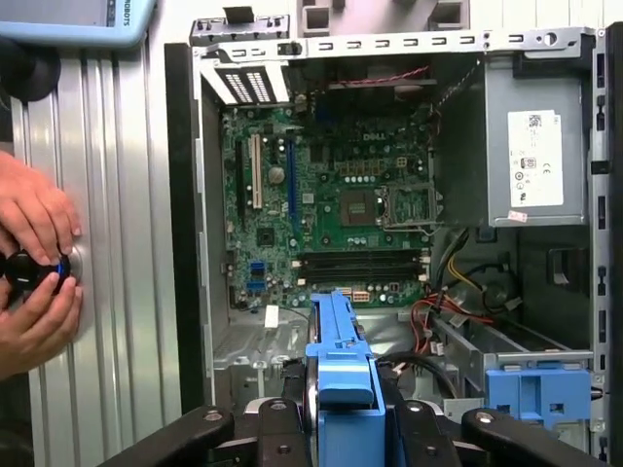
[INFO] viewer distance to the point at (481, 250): 46.8 centimeters
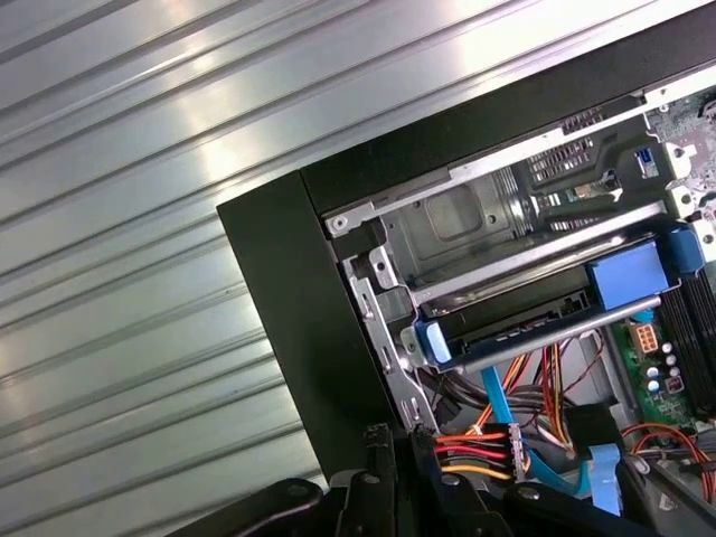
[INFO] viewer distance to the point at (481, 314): 18.5 centimeters
